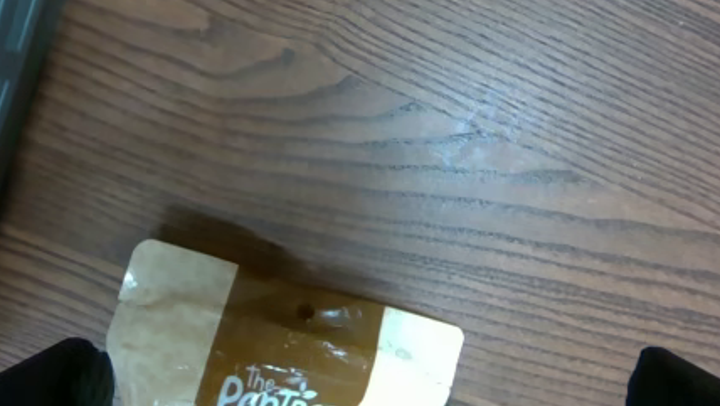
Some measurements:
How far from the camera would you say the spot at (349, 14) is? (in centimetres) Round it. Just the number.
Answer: 24
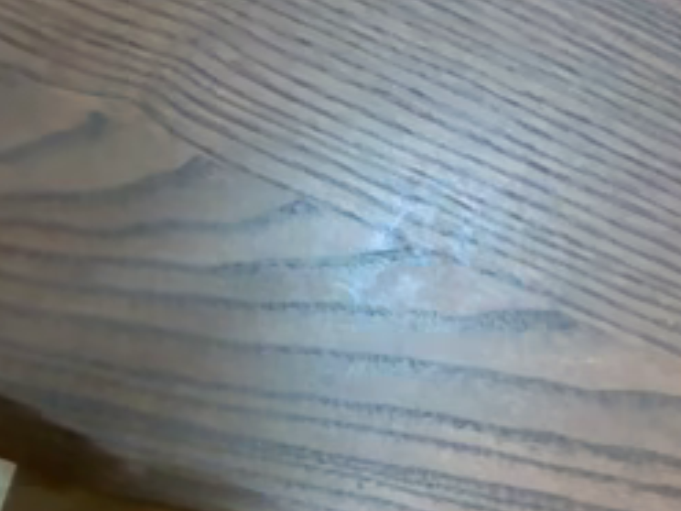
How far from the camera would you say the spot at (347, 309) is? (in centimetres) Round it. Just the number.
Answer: 26
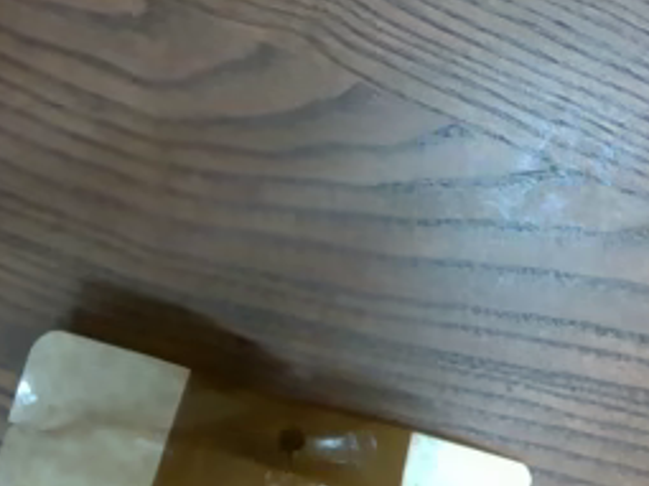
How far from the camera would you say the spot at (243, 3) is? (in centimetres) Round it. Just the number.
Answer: 25
